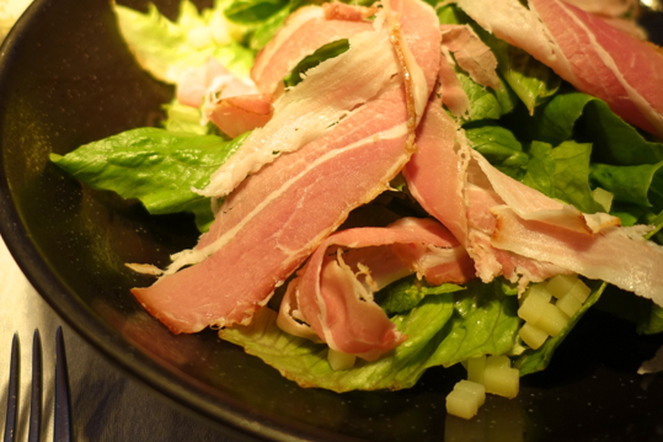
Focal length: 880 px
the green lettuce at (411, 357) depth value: 206 mm.
